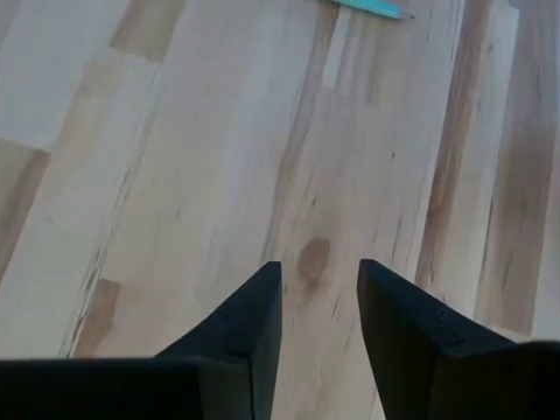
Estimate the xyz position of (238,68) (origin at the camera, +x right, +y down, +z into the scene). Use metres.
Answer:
(-0.025, -0.085, 0.226)

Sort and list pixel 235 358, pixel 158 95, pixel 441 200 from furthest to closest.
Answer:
pixel 441 200, pixel 158 95, pixel 235 358

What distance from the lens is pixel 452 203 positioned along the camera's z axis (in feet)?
0.793

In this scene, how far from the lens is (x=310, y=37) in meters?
0.239

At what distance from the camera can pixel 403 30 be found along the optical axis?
253 millimetres

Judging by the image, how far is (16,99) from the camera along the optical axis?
0.654ft

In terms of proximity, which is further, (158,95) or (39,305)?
(158,95)

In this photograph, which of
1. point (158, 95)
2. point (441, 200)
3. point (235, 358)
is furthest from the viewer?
point (441, 200)

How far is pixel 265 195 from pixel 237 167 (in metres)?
0.023

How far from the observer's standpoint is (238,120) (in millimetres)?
222

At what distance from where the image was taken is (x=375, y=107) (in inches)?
9.47

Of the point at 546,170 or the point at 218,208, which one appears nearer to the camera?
the point at 218,208

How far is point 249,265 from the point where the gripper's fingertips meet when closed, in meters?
0.106

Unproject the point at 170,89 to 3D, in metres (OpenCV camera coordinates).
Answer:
(-0.062, -0.069, 0.217)

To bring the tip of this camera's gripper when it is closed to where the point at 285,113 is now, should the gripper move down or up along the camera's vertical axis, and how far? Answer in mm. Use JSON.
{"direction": "up", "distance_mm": 77}

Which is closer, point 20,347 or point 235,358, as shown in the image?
point 235,358

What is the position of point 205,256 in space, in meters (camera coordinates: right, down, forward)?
(-0.040, 0.025, 0.207)

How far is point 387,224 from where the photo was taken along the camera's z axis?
23.1 cm

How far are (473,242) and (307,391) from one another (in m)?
0.139

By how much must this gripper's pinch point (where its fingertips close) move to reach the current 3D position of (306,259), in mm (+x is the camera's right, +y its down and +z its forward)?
(4, 10, 109)

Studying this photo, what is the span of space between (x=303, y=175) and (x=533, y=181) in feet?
0.533

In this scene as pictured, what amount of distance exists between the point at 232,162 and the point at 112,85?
7.9cm

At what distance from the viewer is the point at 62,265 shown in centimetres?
19.2

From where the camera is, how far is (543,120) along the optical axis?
0.871 feet

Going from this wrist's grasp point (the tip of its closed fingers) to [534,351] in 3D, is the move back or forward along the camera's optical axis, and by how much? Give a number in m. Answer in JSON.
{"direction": "back", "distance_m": 0.070}

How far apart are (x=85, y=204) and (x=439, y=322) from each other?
0.614ft

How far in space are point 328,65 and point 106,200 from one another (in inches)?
6.07
